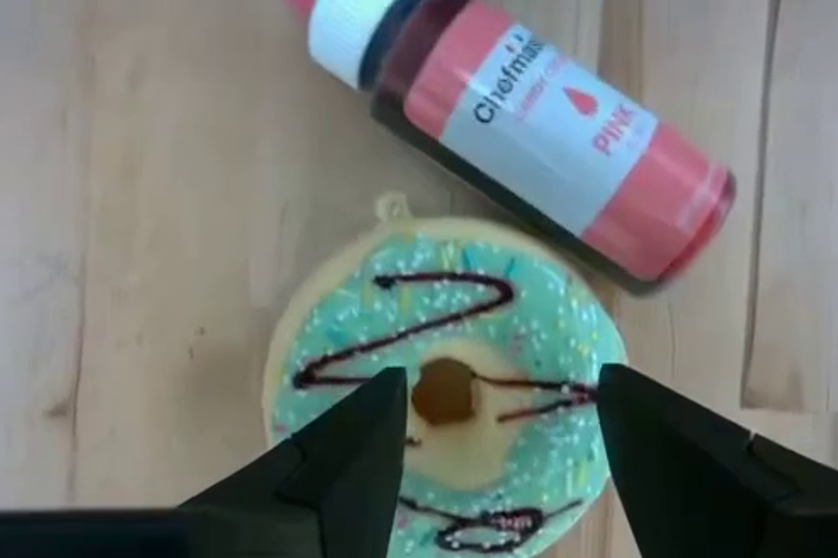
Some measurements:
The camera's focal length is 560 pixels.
With pixel rows counted downward from the top edge, which has the smaller row number, the pink candy-colour bottle @ (524, 125) or the teal-iced donut?
Answer: the pink candy-colour bottle
If you crop this photo from the top edge downward, is the pink candy-colour bottle @ (524, 125) the last of the two to be cut away, compared with the teal-iced donut?
Answer: no
